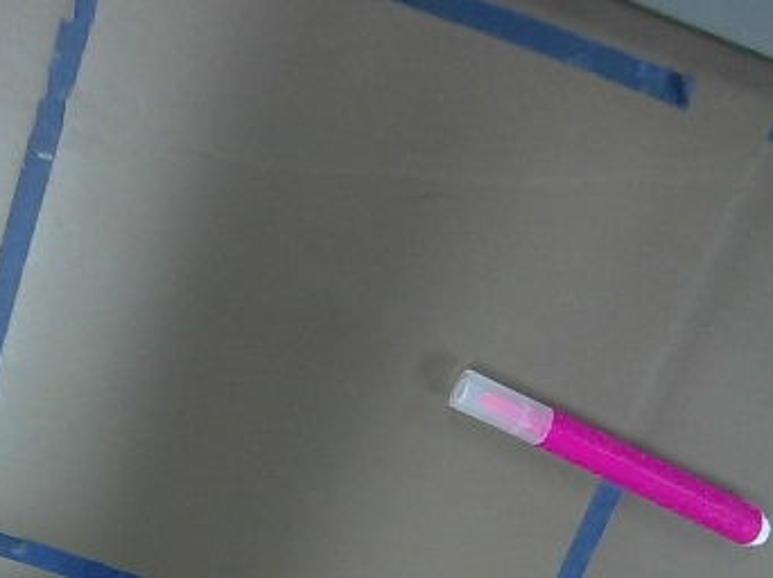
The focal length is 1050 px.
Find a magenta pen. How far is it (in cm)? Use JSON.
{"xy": [478, 396], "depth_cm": 41.8}
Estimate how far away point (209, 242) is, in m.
0.40
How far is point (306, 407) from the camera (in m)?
0.42
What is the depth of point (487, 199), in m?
0.40
